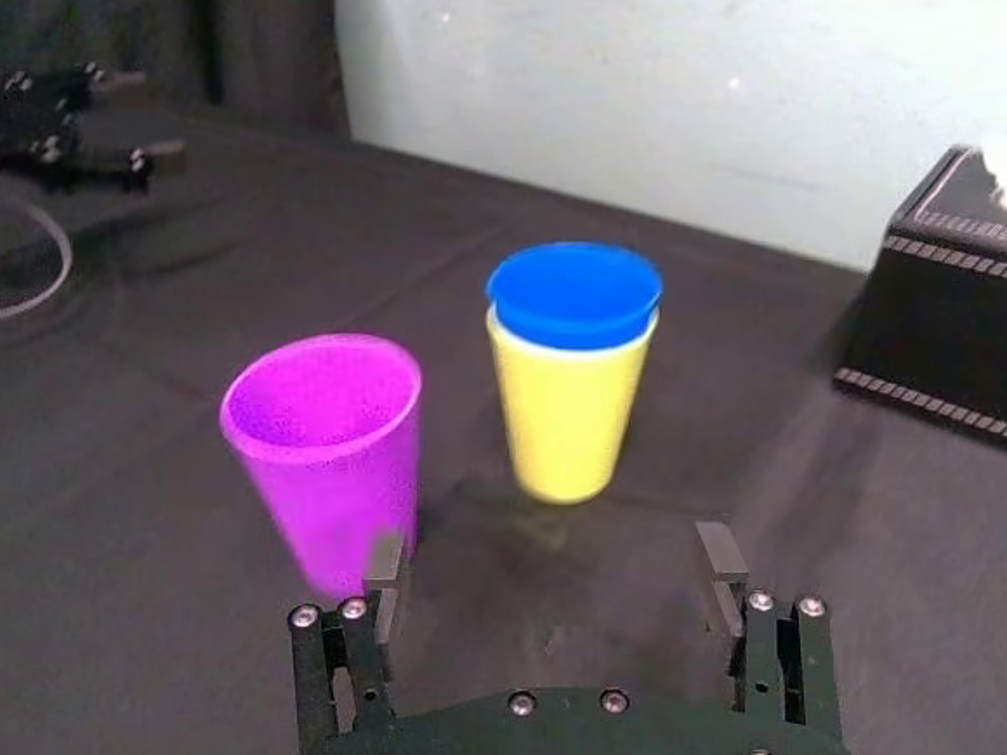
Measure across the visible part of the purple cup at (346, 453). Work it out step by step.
Physical size ~ 5.9 cm
Edges: (264, 501), (419, 412)
Size in pixels = sqrt((419 - 264)**2 + (501 - 412)**2) = 179 px
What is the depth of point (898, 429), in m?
0.331
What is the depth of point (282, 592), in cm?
25.9
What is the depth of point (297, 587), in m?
0.261
